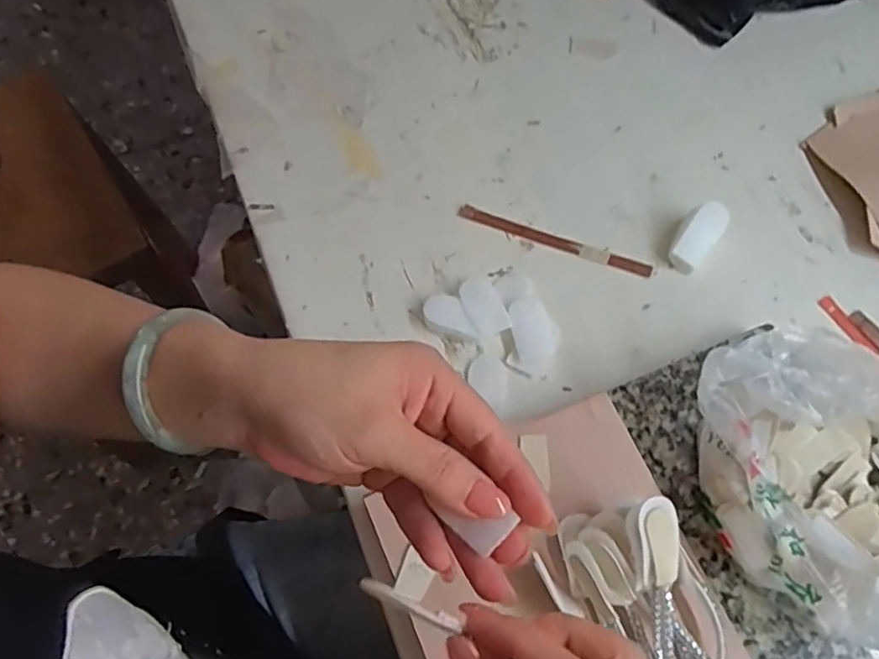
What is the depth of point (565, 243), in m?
0.436
